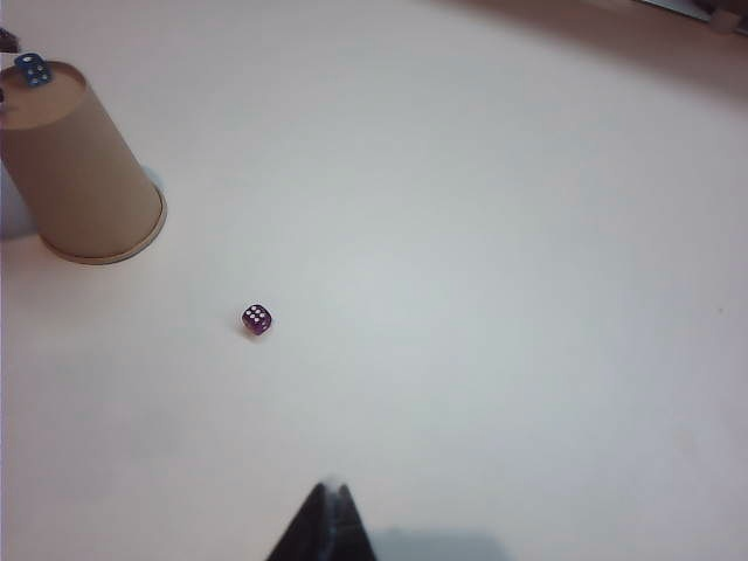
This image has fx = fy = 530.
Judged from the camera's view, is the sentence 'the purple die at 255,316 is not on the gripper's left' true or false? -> false
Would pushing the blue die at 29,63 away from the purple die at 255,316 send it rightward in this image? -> no
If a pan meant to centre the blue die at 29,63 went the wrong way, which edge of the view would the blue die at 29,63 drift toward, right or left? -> left
